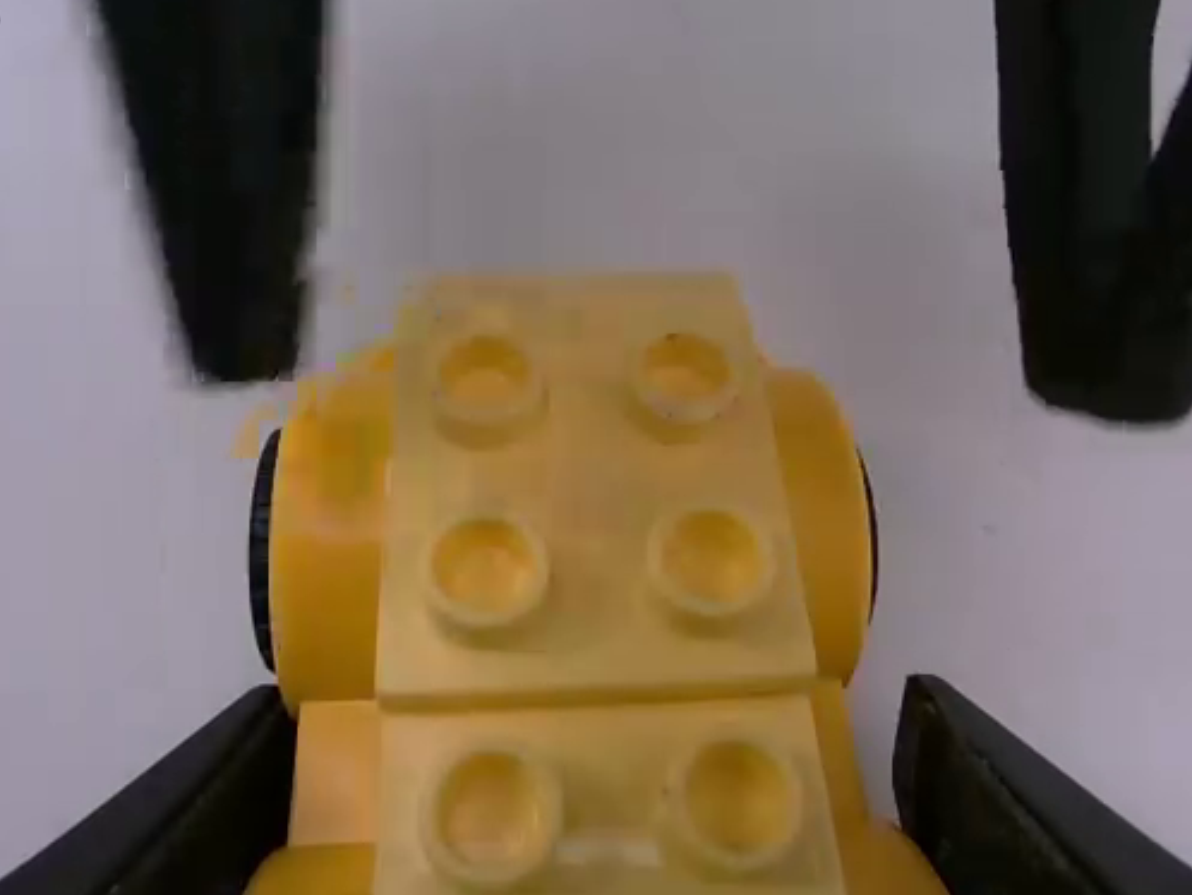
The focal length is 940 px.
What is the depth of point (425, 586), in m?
0.069
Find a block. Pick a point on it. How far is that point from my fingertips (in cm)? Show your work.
Where the fingertips would meet: pixel (595, 737), depth ≈ 9.5 cm
Block: pixel (588, 538), depth ≈ 7.2 cm
Ahead = object depth − fingertip depth = 7.2 − 9.5 = -2.3 cm
Right of the fingertips ≈ -0.1 cm
Down from the fingertips ≈ -2.4 cm
Straight-line distance = √(ahead² + right² + down²) = √((-2.3)² + (-0.1)² + (-2.4)²) = 3.3 cm
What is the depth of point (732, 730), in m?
0.066
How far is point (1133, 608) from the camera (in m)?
0.120
